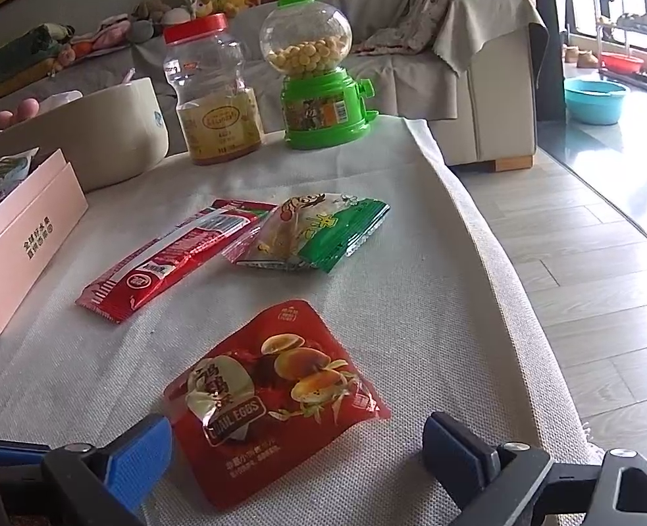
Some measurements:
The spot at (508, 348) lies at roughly 17.7 centimeters from the camera.
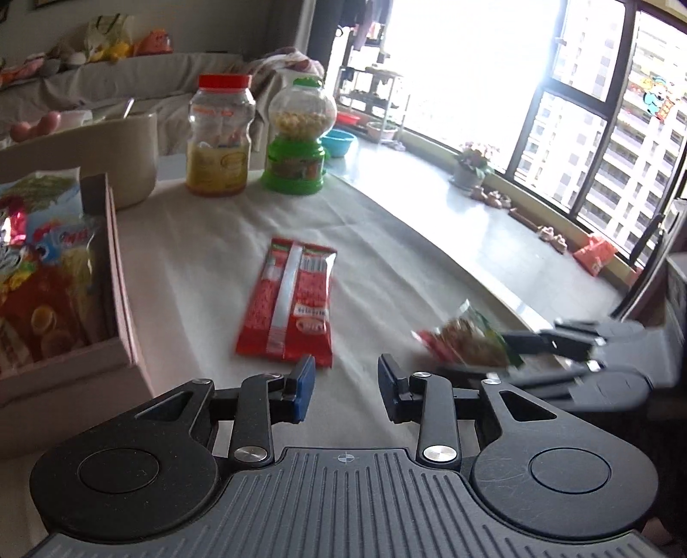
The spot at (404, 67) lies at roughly 273.1 centimeters from the camera.
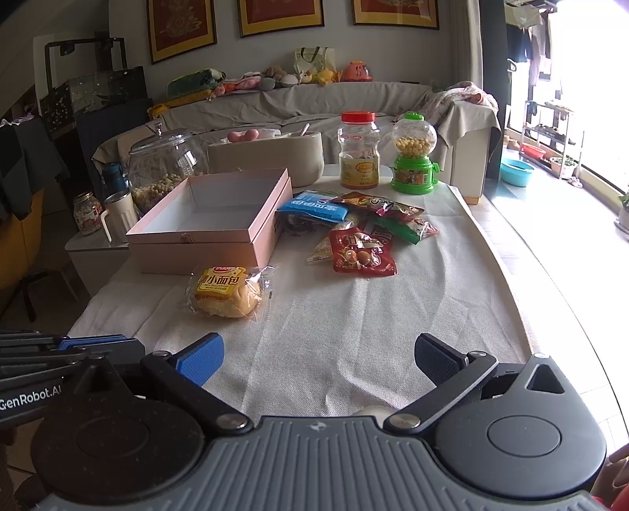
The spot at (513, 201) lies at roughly 173.1 centimeters from the camera.
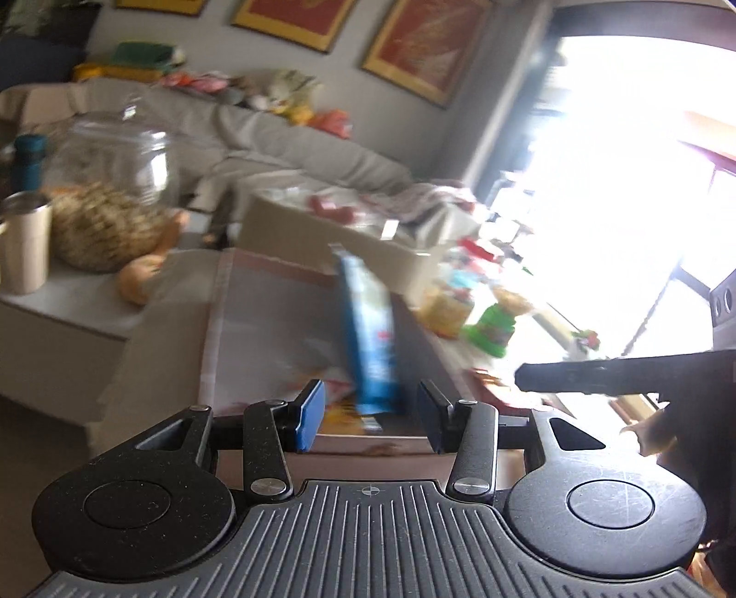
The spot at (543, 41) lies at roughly 161.0 centimeters from the camera.
